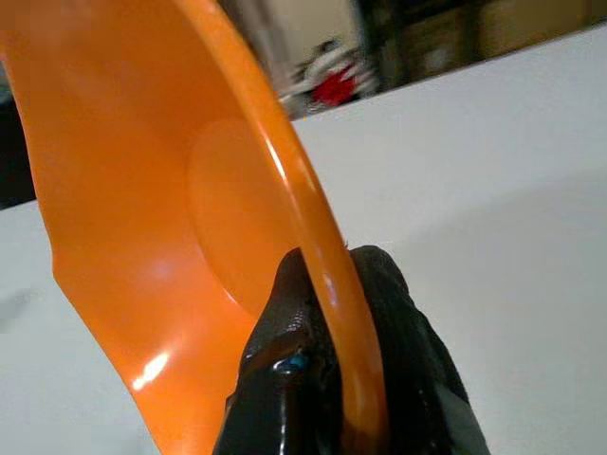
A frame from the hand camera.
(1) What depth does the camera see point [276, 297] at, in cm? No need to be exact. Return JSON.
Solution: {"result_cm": 7}
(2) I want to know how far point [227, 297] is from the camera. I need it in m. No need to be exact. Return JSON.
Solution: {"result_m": 0.18}
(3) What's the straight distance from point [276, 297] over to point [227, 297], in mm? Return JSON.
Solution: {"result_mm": 110}
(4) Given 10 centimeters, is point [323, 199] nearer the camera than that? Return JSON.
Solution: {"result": true}
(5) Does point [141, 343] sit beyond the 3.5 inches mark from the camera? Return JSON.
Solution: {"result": true}
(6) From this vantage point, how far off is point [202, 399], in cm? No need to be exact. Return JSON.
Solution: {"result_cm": 17}
